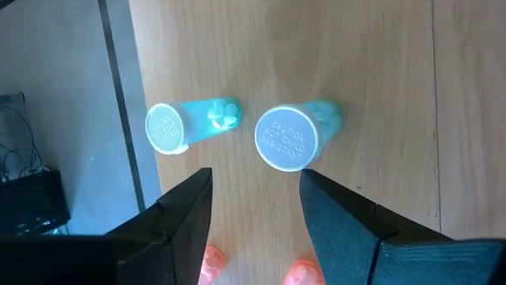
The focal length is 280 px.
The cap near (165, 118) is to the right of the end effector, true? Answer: no
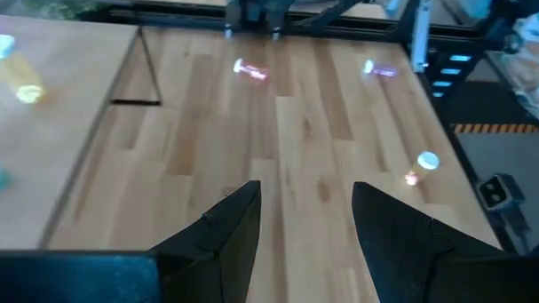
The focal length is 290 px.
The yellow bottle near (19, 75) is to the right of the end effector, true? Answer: no
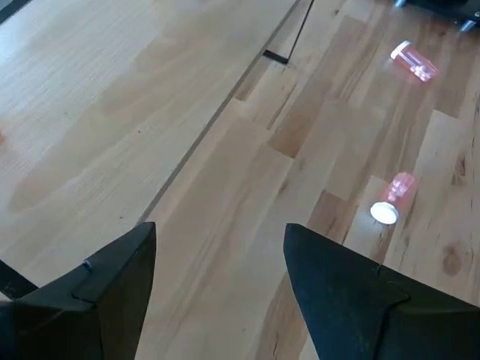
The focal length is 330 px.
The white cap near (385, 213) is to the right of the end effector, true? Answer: yes
